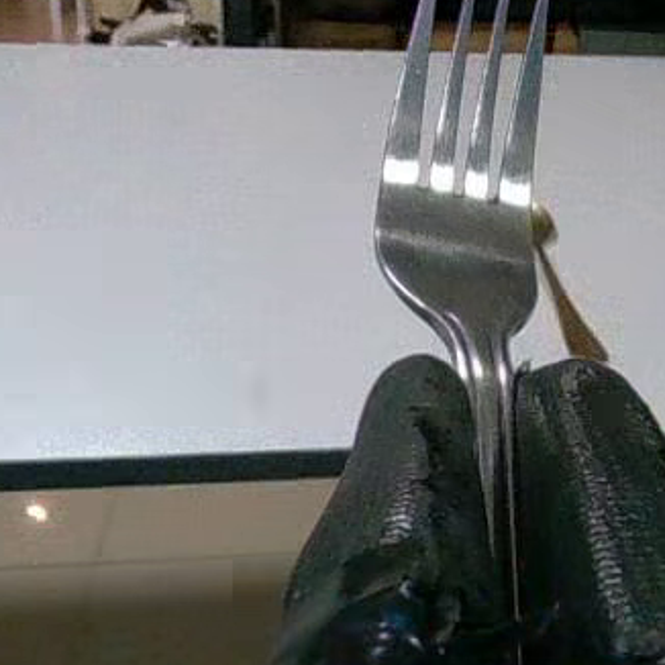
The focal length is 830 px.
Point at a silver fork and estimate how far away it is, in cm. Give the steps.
Pixel: (453, 221)
Edges: (389, 281), (534, 287)
Span in the image = sqrt((534 - 389)**2 + (287 - 281)**2) = 145 px
Real span ~ 2.1 cm
Distance from the camera = focal length * real span / span in the image = 830 * 2.1 / 145 = 12.0 cm
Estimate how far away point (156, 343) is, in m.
0.38
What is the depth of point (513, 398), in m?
0.09
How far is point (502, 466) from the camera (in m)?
0.09
